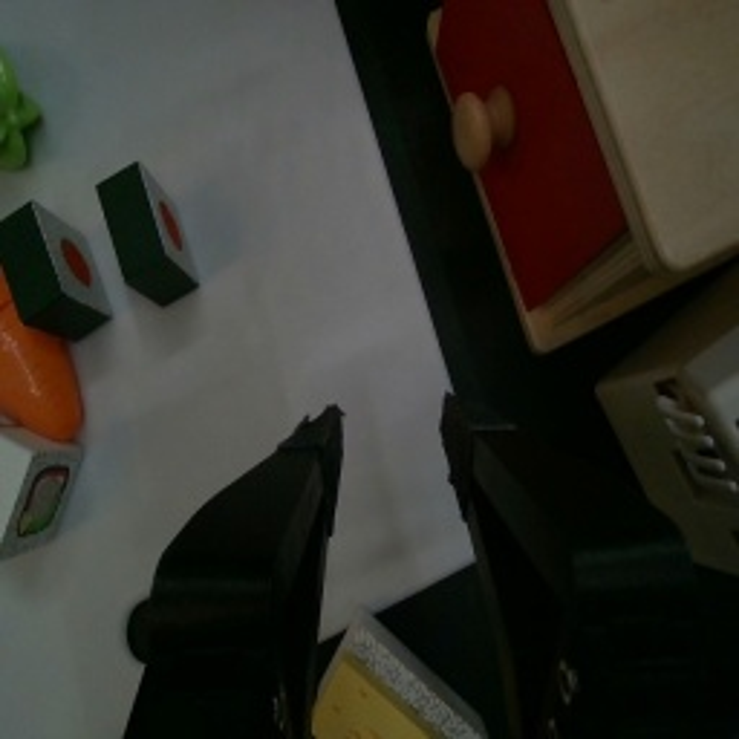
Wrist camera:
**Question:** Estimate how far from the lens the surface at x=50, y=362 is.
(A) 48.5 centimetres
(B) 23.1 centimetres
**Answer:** B

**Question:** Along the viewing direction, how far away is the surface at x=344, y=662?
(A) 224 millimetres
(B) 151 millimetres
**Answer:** A

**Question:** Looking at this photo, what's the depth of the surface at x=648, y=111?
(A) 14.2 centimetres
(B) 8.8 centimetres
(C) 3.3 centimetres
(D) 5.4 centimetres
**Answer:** A

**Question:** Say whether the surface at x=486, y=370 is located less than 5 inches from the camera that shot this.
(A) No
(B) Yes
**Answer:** A

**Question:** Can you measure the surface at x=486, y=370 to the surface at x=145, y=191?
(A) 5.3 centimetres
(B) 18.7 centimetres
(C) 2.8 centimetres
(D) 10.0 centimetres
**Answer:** B

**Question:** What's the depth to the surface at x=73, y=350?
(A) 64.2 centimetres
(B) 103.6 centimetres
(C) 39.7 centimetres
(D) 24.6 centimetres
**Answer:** D

